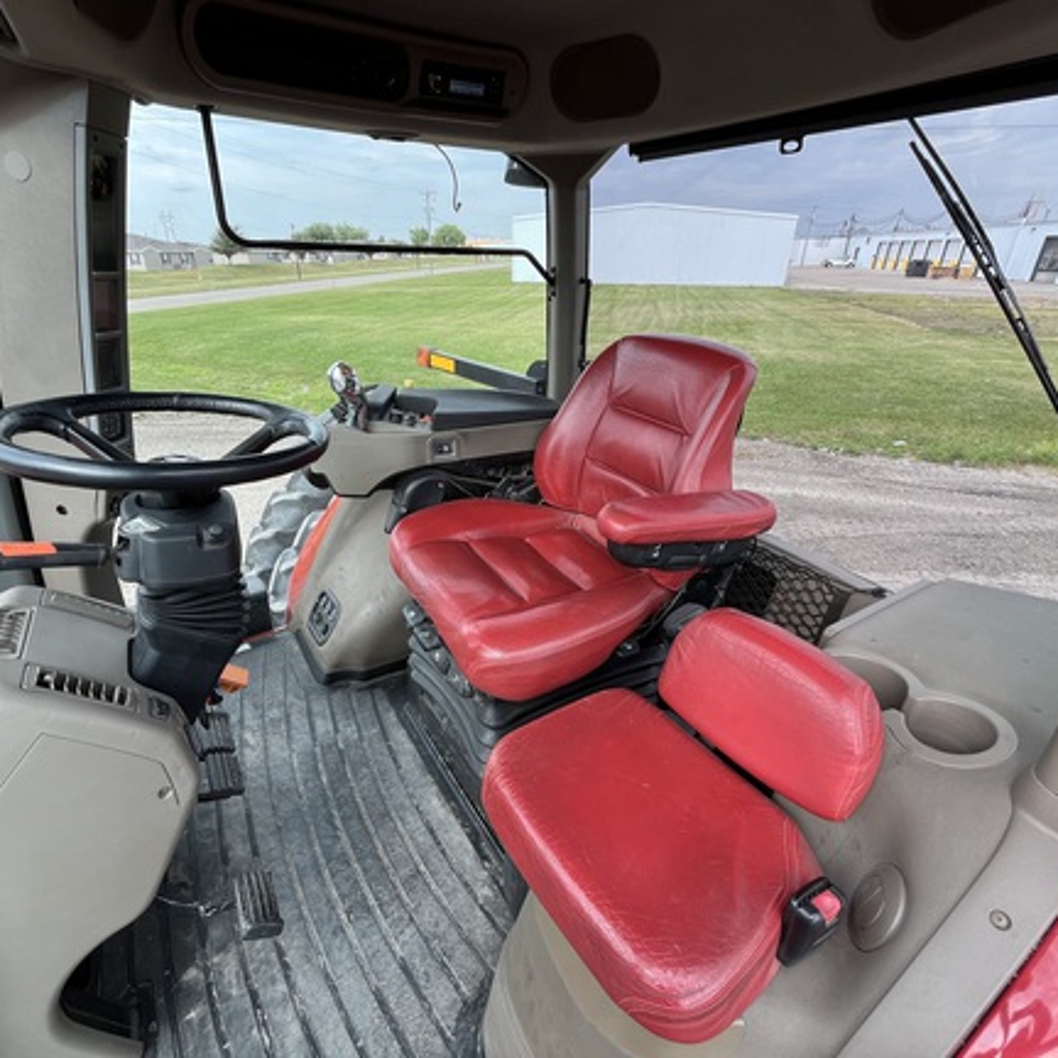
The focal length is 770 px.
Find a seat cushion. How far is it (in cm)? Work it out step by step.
Location: (650, 858)
Endpoints: (542, 718), (753, 997)
Apparent size = sqrt((753 - 542)^2 + (997 - 718)^2) = 350 px
Physical size: about 35.2 cm
Depth = focal length * physical size / apparent size = 770 * 35.2 / 350 = 77.4 cm
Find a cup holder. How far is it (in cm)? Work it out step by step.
Location: (934, 718)
Endpoints: (836, 657), (1007, 757)
Apparent size = sqrt((1007 - 836)^2 + (757 - 657)^2) = 198 px
Physical size: about 22.0 cm
Depth = focal length * physical size / apparent size = 770 * 22.0 / 198 = 85.6 cm
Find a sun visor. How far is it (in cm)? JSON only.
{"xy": [885, 106], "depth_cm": 117.2}
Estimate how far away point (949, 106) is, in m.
1.108
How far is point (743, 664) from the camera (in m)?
0.825
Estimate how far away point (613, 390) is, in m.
1.452
